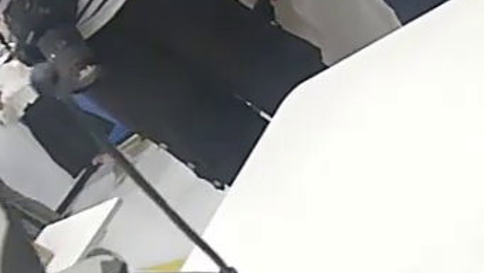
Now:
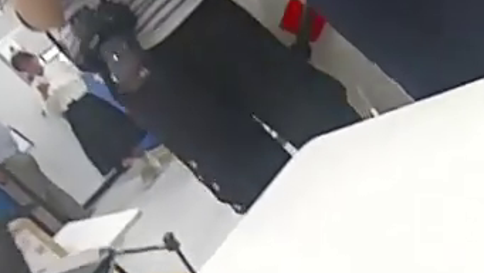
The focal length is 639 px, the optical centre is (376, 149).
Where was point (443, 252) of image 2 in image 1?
[458, 180]
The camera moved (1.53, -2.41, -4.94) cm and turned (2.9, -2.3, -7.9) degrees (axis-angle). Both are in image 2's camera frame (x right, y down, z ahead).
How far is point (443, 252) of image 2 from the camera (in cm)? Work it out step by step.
Same point in image 1: (458, 180)
Lens distortion: small
Corrected for the turn = (458, 180) rotated by (-2.9, 2.3, 7.9) degrees = (477, 226)
Disparity in x = 477 - 443 = 34 px
Pixels from centre = 477 - 376 = 101 px
Depth = (focal length * move right - pixels from centre * move ahead) / disparity = (639 * 1.53 - 101 * (-4.94)) / 34 = (977.67 - (-498.94)) / 34 = 1476.61 / 34 = 43.4 cm
